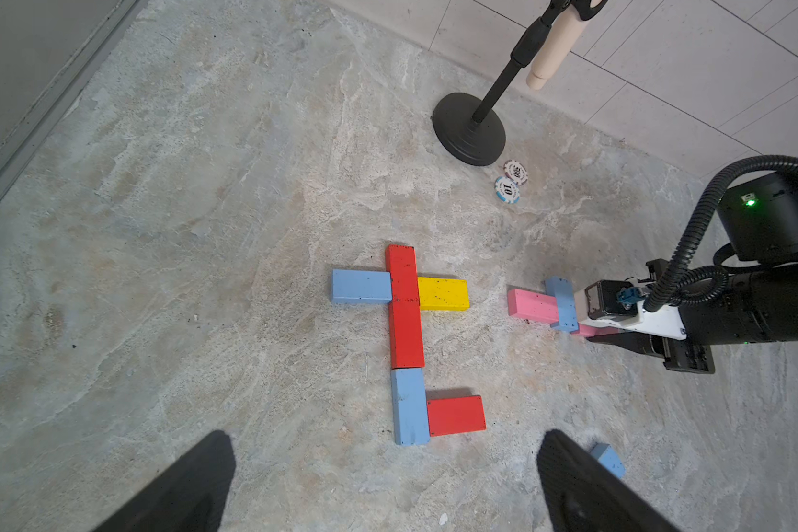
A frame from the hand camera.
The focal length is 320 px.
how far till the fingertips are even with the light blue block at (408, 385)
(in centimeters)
Estimated 15.3cm.
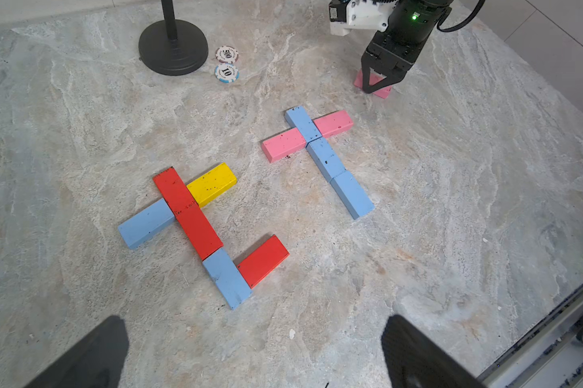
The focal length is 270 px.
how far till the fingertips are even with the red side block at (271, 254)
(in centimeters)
Estimated 18.3cm.
